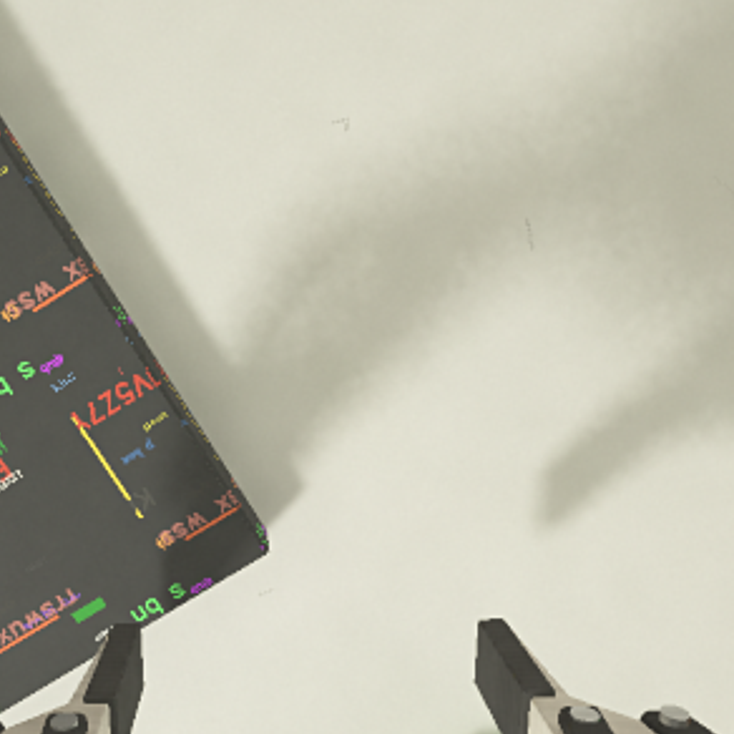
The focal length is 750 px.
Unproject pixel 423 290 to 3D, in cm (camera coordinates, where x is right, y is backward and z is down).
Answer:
(1.3, -19.0, -1.8)

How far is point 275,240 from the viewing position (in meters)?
0.183

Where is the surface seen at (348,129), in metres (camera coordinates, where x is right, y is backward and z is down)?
(-0.005, -0.184, -0.055)

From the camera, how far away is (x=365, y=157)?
0.185 metres

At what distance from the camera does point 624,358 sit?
0.658 feet

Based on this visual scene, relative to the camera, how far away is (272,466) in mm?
187

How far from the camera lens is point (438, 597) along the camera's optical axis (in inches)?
7.79

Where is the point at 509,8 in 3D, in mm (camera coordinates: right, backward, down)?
(31, -188, -81)

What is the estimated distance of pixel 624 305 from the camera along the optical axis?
7.84 inches

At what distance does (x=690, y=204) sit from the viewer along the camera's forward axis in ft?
0.655

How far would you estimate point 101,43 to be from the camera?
0.173 meters

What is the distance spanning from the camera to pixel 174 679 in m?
0.188
